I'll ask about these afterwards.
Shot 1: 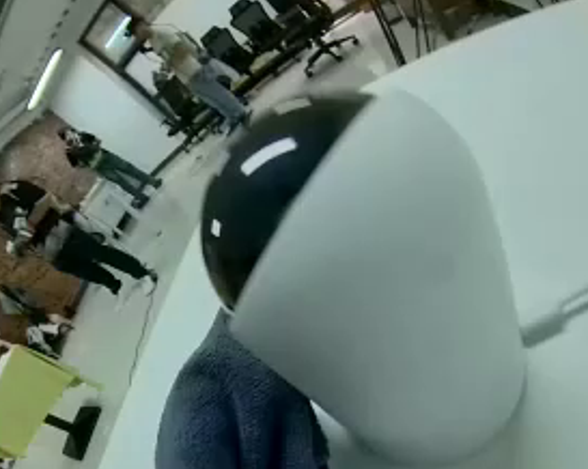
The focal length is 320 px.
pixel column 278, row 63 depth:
4.55 meters.
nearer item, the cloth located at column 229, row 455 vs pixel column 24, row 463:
The cloth located at column 229, row 455.
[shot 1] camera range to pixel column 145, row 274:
2.65 meters.
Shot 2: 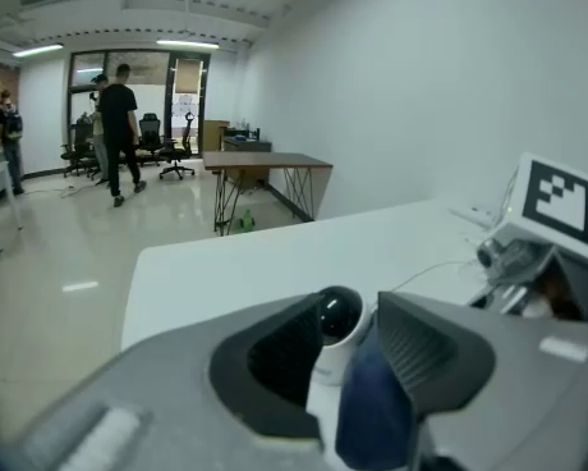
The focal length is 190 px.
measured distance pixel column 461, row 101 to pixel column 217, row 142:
4.61 meters.
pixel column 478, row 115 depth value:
0.52 meters.
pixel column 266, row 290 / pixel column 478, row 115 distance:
1.11 meters.
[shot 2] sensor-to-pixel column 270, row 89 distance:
2.36 meters.
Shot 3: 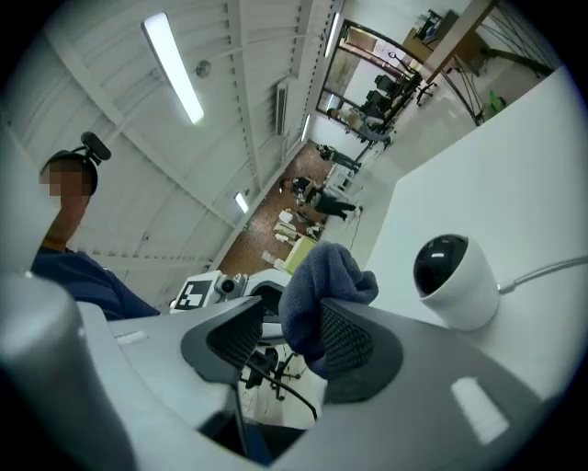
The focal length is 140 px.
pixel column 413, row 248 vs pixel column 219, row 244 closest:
Pixel column 413, row 248.
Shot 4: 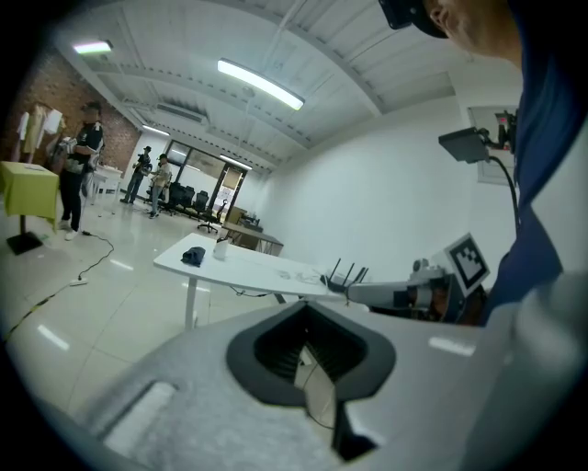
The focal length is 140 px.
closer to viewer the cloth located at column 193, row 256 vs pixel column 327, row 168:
The cloth located at column 193, row 256.
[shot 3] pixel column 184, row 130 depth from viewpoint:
1.34 meters.
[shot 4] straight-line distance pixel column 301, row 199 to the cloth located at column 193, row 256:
1.89 meters.
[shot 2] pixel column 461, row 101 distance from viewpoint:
0.56 meters.
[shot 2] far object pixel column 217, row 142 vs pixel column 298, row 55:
Pixel column 217, row 142.
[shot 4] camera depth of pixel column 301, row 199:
2.21 meters.
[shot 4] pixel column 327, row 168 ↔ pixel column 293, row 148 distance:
1.82 meters.
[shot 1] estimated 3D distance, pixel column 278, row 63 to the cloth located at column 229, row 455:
5.08 meters.
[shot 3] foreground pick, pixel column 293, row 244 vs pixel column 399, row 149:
Pixel column 399, row 149.
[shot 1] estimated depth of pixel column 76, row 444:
1.51 meters.
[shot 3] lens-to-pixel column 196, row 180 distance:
2.15 meters.
